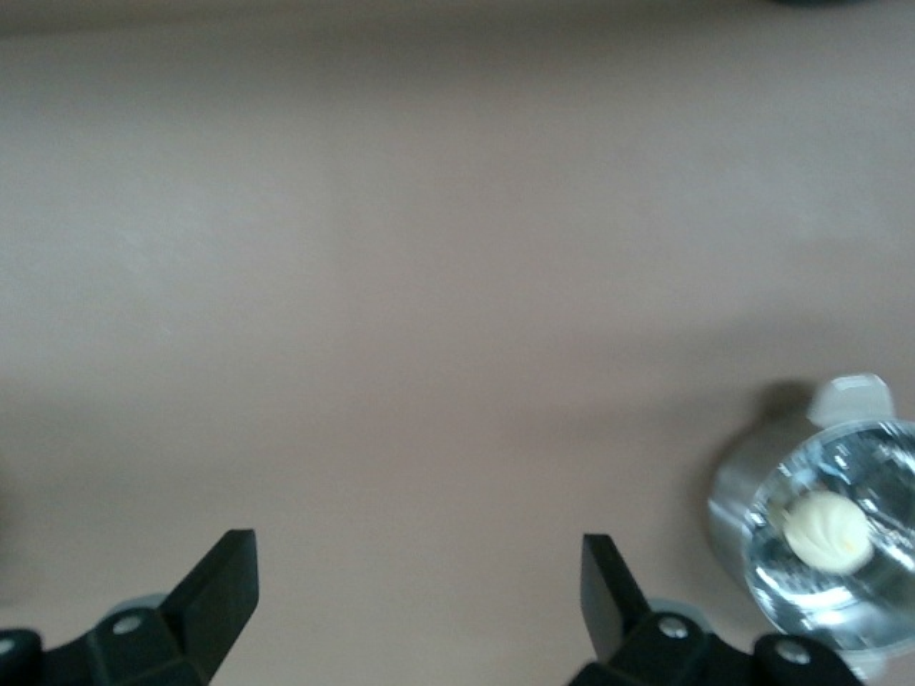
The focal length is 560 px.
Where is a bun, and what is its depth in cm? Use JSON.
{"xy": [828, 530], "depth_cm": 55.5}
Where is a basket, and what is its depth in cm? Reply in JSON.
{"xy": [731, 513], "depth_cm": 54.6}
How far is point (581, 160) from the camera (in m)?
0.542
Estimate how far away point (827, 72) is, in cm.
53.5
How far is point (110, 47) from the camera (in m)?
0.516
